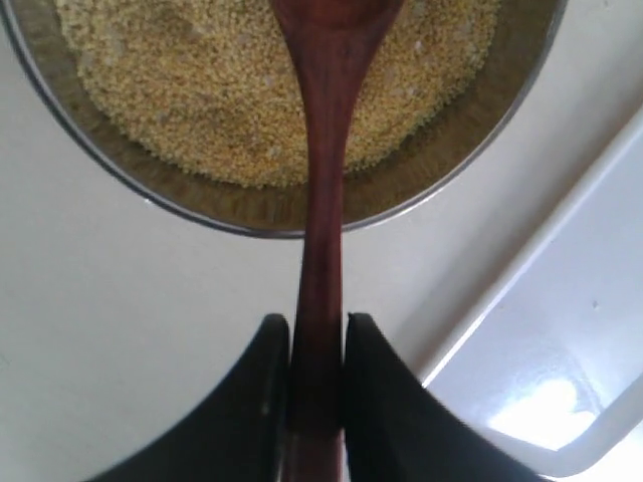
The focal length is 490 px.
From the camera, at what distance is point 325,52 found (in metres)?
0.115

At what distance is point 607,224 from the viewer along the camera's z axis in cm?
26.7

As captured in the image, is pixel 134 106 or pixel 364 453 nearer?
pixel 364 453

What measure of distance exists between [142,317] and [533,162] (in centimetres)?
19.8

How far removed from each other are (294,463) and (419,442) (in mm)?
36

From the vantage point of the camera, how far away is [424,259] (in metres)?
0.250

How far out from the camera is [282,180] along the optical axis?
16.6 cm

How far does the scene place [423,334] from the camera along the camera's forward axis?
27.5 centimetres

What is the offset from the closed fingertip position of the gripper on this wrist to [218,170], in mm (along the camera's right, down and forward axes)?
(-31, -47, 37)

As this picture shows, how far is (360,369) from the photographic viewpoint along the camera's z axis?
0.300 feet

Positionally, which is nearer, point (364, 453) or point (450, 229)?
point (364, 453)

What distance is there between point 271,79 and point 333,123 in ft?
0.154

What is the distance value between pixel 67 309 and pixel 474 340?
212mm

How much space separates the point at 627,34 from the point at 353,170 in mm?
147

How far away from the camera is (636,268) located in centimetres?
28.8

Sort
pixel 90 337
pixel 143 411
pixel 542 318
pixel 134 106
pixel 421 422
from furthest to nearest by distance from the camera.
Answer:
1. pixel 542 318
2. pixel 143 411
3. pixel 90 337
4. pixel 134 106
5. pixel 421 422

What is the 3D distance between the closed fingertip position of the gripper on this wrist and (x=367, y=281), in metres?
0.131

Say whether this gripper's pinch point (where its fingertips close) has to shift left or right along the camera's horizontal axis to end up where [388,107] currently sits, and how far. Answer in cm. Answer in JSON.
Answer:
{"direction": "right", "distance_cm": 2.3}

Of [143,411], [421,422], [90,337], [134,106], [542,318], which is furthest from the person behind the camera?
[542,318]

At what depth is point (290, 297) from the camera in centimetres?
24.2

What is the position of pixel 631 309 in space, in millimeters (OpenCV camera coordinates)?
(190, 55, 305)

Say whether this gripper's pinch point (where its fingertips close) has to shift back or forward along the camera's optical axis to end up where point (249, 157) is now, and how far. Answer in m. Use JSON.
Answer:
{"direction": "forward", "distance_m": 0.040}

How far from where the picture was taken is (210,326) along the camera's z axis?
0.784 feet

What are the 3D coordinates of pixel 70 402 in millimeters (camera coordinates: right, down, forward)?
(-119, 88, 240)

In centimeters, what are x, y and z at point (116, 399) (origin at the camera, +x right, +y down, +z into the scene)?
(-10.0, 8.8, 24.5)

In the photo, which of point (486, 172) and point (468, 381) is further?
point (468, 381)
